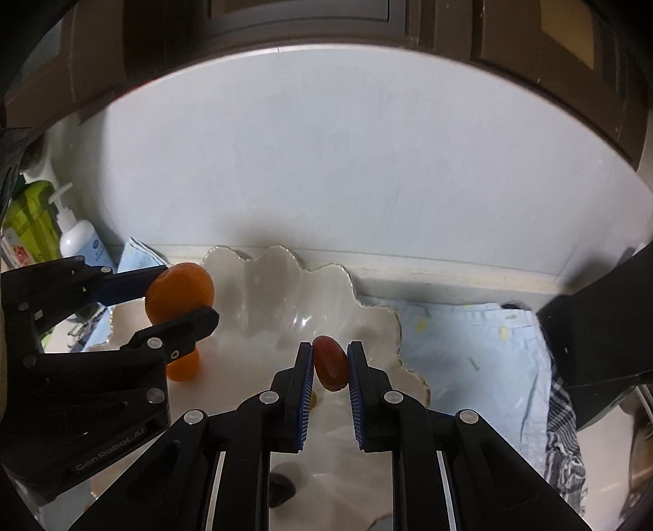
viewer distance to the surface at [178, 226] = 23.8 cm
viewer distance to the small red oblong fruit at [329, 362] = 11.1 cm
viewer distance to the light blue cloth at [469, 347] = 22.2 cm
viewer distance to the surface at [307, 325] = 22.3 cm
viewer distance to the surface at [474, 344] = 22.3 cm
